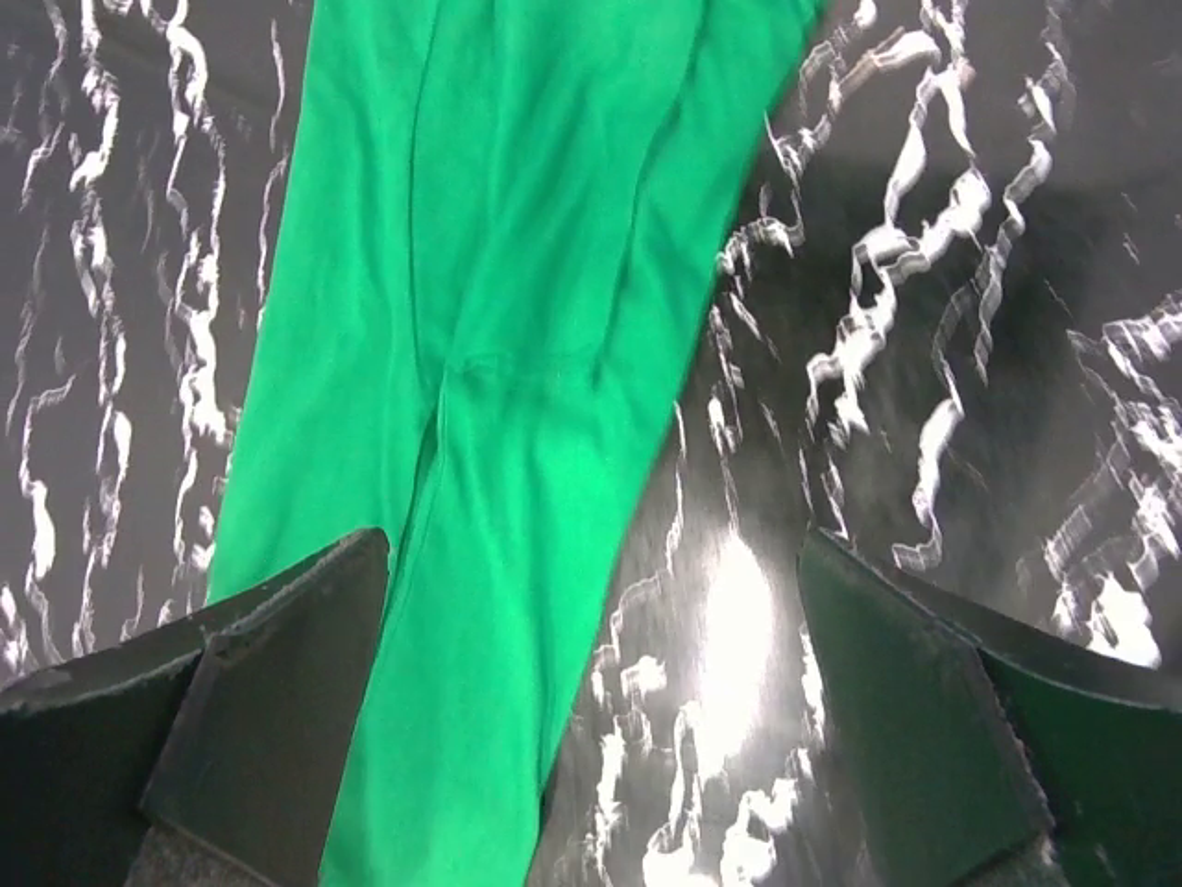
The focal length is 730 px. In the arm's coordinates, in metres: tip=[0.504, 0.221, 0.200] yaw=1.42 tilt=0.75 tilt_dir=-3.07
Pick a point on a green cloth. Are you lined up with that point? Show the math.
Green cloth: at (519, 170)
Going straight down, the gripper lands at: (678, 437)
Error right in the picture ≈ -0.068 m
Error up in the picture ≈ 0.117 m
Picture right, in the arm's axes = (cos(yaw), sin(yaw)) = (cos(1.42), sin(1.42)) = (0.150, 0.989)
Picture up, in the arm's axes = (-sin(yaw), cos(yaw)) = (-0.989, 0.150)
Move = error right × picture right + error up × picture up = -0.068 × (0.150, 0.989) + 0.117 × (-0.989, 0.150) = (-0.126, -0.050) m
Goal = tip + move = (0.504, 0.221) + (-0.126, -0.050) = (0.378, 0.171) m
Length of the move = √((-0.126)² + (-0.050)²) = 0.136 m
Lined up (within 0.02 m)? 0.136 ≥ 0.02, so no
